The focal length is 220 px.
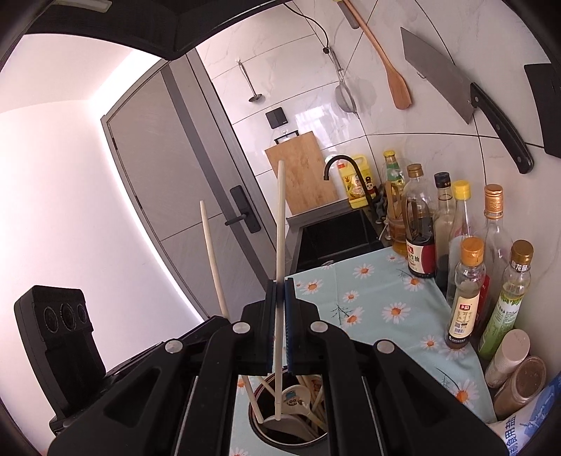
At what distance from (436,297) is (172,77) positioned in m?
1.535

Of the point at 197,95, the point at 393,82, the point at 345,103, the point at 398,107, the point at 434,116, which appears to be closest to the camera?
the point at 434,116

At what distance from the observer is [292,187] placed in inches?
41.57

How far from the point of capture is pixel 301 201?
1.076 m

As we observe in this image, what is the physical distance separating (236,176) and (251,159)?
132mm

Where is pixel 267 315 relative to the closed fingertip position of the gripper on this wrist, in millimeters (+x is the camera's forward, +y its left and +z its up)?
(-40, 6, 1)

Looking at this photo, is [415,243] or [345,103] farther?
[345,103]

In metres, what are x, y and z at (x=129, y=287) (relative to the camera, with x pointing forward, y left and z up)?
(1.156, 0.996, -0.366)

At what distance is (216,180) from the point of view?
115.0 centimetres

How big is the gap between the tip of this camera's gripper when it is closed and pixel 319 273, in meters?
0.543

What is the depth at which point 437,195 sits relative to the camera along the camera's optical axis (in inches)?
12.15

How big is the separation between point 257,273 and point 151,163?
3.283 ft

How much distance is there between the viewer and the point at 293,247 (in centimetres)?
90.3

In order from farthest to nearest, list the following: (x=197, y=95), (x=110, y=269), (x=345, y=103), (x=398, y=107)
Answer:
(x=110, y=269), (x=197, y=95), (x=345, y=103), (x=398, y=107)

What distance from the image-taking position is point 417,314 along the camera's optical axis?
1.143 feet

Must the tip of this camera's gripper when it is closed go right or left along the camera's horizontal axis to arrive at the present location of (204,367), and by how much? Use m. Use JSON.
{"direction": "left", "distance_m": 0.025}

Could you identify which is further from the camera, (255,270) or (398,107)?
(255,270)

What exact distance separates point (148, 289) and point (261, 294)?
82.5cm

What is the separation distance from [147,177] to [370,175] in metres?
1.334

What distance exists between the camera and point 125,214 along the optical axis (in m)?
1.263

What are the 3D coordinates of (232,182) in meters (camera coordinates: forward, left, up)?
(1.140, 0.253, 0.276)

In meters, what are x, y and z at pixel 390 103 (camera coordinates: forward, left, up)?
(0.457, -0.308, 0.357)

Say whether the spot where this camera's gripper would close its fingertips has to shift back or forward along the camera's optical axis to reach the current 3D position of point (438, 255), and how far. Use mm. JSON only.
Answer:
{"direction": "forward", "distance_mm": 217}

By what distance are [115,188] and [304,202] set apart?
1.332 m

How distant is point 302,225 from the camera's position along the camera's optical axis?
1.071 metres

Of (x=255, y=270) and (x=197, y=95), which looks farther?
(x=255, y=270)

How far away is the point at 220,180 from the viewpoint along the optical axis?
1144 millimetres
